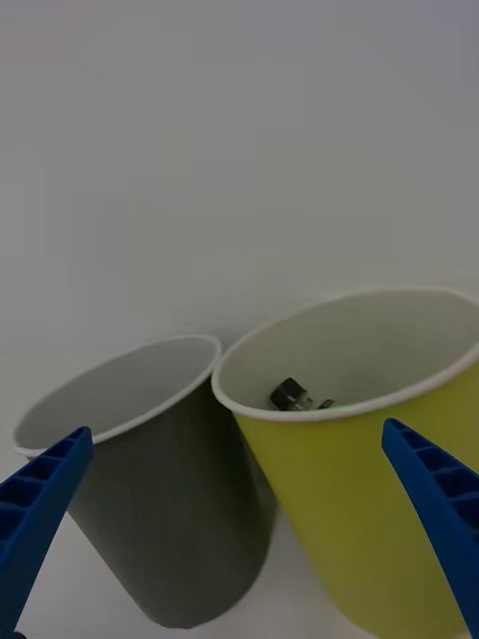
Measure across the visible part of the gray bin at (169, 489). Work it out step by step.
Physical size ≈ 28.1 cm
Edge pixels: (96, 368), (257, 574)
Size in pixels = √((257 − 96)² + (574 − 368)²) = 261 px
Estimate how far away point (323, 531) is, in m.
0.28
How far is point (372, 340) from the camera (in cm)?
37.3
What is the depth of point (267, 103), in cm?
32.2
